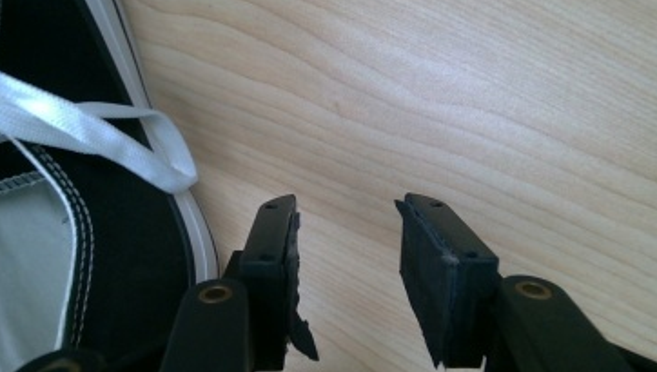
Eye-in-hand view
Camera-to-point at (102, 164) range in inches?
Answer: 5.1 in
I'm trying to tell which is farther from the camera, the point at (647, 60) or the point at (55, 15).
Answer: the point at (647, 60)
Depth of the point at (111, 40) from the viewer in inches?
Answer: 6.2 in
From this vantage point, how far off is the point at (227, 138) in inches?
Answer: 7.1 in
